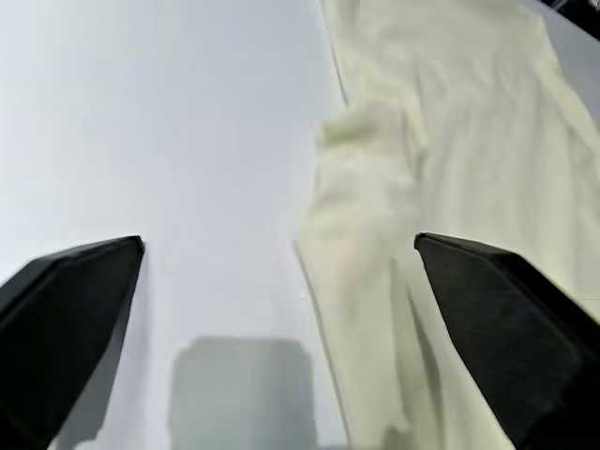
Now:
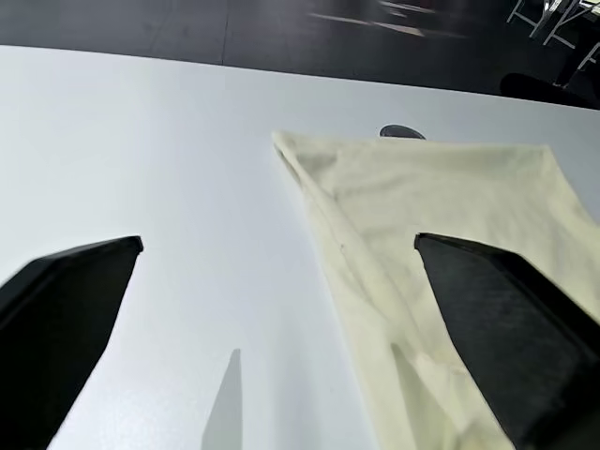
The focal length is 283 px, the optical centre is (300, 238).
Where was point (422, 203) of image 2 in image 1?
[444, 28]
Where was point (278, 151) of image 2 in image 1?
out of view
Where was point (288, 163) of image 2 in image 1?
out of view
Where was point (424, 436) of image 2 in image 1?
[440, 196]
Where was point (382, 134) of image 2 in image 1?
out of view
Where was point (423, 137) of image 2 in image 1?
out of view
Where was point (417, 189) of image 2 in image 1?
[440, 14]
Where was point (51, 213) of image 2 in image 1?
out of view
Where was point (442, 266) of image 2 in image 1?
on the gripper
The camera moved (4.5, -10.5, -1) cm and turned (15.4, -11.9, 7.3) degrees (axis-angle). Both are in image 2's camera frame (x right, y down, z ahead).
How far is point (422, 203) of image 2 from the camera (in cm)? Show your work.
Same point in image 1: (444, 28)
Lens distortion: small
Corrected for the turn = (444, 28) rotated by (-15.4, 11.9, -7.3) degrees = (473, 94)
Disparity in y = 94 − 203 = -109 px
Pixels from centre = 94 − 238 = -144 px
Depth = (focal length × move down − pixels from centre × move ahead) ÷ disparity = (283 × (-10.5) − (-144) × (-1)) ÷ (-109) = (-2971.5 − 144) ÷ (-109) = -3115.5 ÷ (-109) = 28.6 cm
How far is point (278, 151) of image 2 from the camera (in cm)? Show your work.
Same point in image 1: out of view, so can't triangulate
Estimated depth ≈ 29.9 cm
